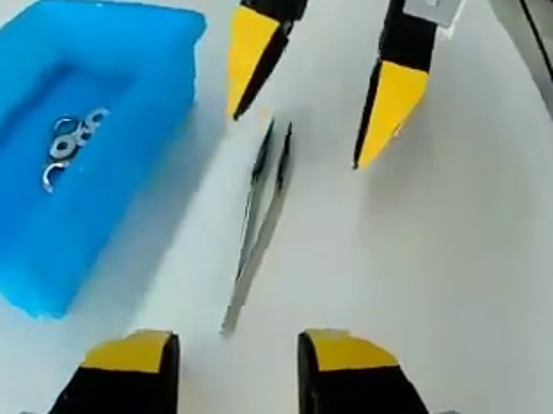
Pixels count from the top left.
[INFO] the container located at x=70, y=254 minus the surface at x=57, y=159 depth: -1.8 inches.
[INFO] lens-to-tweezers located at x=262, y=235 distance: 6.6 inches.
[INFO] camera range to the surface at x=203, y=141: 7.7 inches.
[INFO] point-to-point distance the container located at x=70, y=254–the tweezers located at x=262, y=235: 3.3 inches.
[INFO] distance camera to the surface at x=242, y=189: 7.1 inches.
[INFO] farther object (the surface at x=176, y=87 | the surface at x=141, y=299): The surface at x=176, y=87.
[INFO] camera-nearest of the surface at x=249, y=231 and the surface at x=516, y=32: The surface at x=249, y=231.
